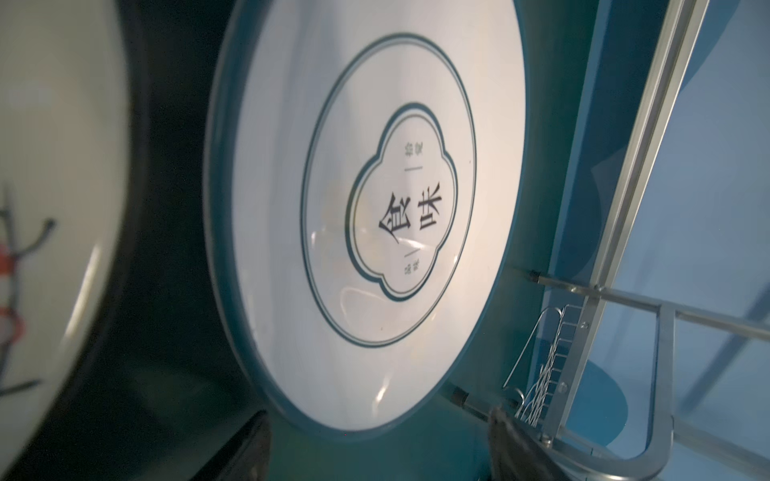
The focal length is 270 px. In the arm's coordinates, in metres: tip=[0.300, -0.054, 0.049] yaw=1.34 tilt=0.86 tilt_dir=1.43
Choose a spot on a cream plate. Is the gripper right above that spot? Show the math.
Cream plate: pixel (365, 146)
Spot straight below the gripper: (338, 380)
Gap right in the picture ≈ 0.023 m
Gap up in the picture ≈ 0.082 m
Picture right, in the arm's axes = (cos(yaw), sin(yaw)) = (cos(1.34), sin(1.34)) = (0.229, 0.973)
Picture up, in the arm's axes = (-sin(yaw), cos(yaw)) = (-0.973, 0.229)
Move = gap right · picture right + gap up · picture up = 0.023 · (0.229, 0.973) + 0.082 · (-0.973, 0.229) = (-0.075, 0.041) m
Goal = tip + move = (0.300, -0.054) + (-0.075, 0.041) = (0.225, -0.013) m
Length of the move = √((-0.075)² + 0.041²) = 0.085 m
Lined up (within 0.02 m)? 0.085 ≥ 0.02, so no
